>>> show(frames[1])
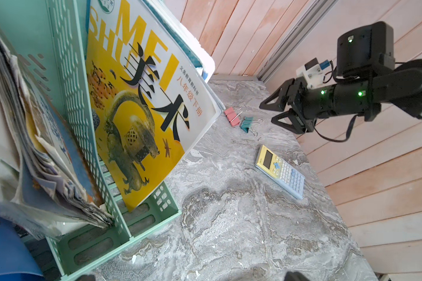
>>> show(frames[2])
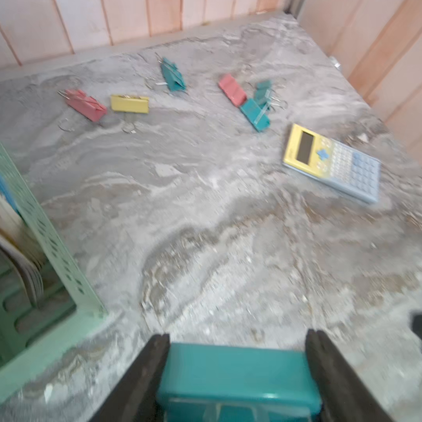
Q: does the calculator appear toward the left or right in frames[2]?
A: right
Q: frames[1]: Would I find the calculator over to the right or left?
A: right
